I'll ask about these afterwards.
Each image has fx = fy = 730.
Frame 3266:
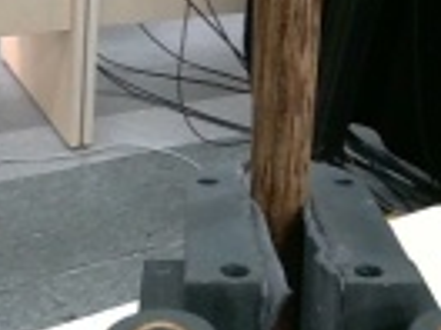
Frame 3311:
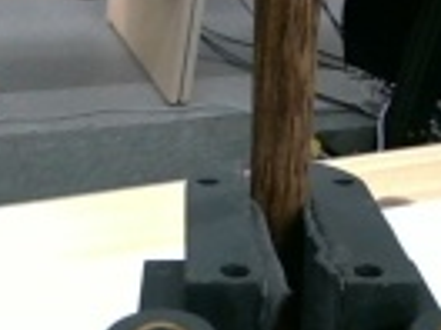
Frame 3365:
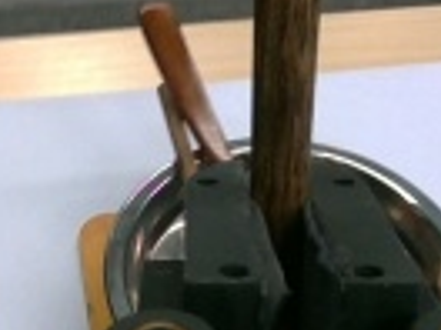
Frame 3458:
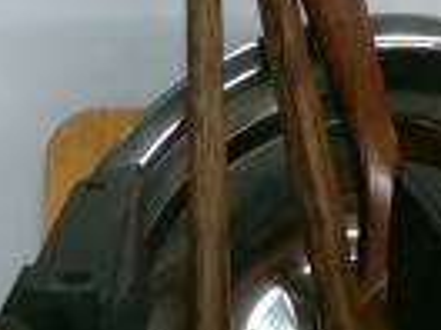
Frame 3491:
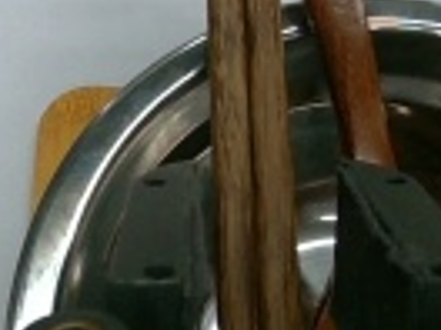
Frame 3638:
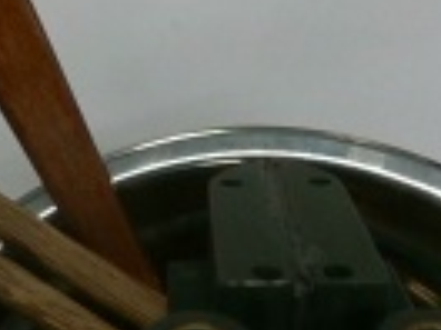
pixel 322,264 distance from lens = 82 mm
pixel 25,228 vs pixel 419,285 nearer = Pixel 25,228
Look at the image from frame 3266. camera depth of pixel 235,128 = 2064 mm
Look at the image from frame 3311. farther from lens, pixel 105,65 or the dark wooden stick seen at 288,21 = Pixel 105,65
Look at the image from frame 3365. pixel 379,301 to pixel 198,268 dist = 20 mm
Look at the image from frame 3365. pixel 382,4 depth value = 1801 mm
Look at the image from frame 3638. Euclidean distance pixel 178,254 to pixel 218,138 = 24 mm
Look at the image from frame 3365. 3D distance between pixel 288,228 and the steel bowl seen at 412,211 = 204 mm
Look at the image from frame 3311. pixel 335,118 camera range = 2042 mm
